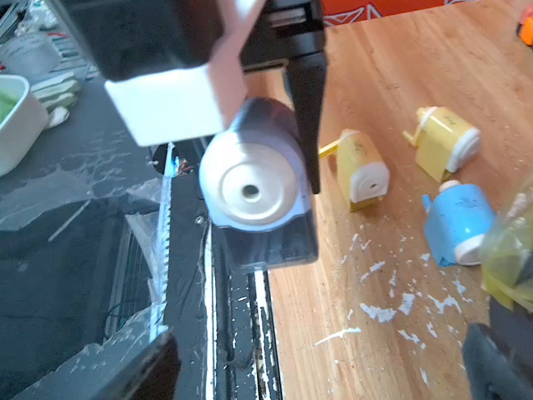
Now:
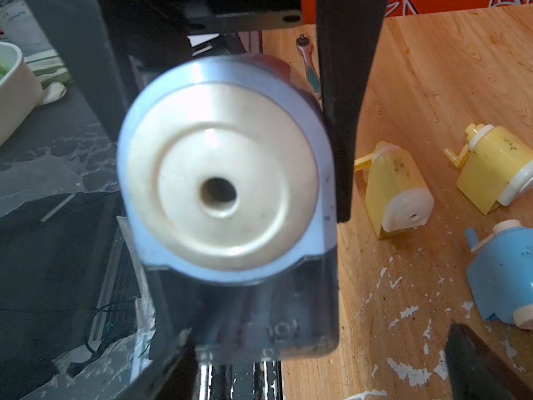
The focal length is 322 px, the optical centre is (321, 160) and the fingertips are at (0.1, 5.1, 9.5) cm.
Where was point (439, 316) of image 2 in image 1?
[402, 267]
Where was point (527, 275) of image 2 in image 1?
[461, 220]
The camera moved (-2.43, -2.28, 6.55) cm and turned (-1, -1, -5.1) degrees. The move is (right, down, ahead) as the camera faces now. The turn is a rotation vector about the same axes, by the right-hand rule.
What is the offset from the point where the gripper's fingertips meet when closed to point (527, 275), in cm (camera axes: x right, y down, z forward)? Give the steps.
Same point in image 1: (461, 220)
Lens distortion: small
Without the rotation = (461, 220) rotated by (1, 1, 5.1) degrees = (462, 227)
Parallax in x = 462 - 527 = -65 px
Pixels from centre = 462 - 321 = 141 px
Depth = (focal length × move right - pixels from centre × move ahead) / parallax = (322 × (-2.43) - 141 × 6.55) / (-65) = (-782.46 - 923.55) / (-65) = -1706.01 / (-65) = 26.2 cm
Right of the camera ≈ 16.8 cm
Down from the camera ≈ 8.7 cm
From the fingertips = (right, down, depth) - fingertips = (16.8, 8.7, 26.2) - (0.1, 5.1, 9.5) = (16.7, 3.6, 16.7) cm
Is that point where the fingertips would close? no
